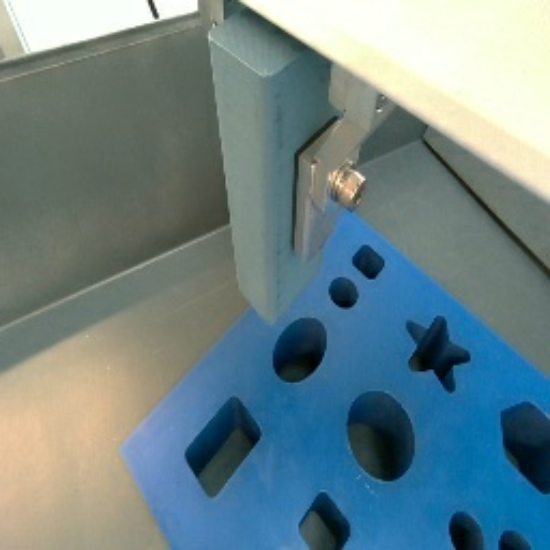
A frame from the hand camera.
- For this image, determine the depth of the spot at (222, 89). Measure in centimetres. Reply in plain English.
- The camera is separated from the spot at (222, 89) by 10.6 centimetres.
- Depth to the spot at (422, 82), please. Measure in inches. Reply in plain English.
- The spot at (422, 82) sits 2.6 inches from the camera.
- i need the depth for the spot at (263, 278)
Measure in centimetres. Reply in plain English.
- From where the picture was taken, the spot at (263, 278) is about 15.2 centimetres away.
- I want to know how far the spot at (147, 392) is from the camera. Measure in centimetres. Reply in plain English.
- The camera is separated from the spot at (147, 392) by 27.3 centimetres.
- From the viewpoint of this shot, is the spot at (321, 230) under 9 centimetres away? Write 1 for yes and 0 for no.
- 0
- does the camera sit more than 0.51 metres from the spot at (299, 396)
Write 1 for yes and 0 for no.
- 0
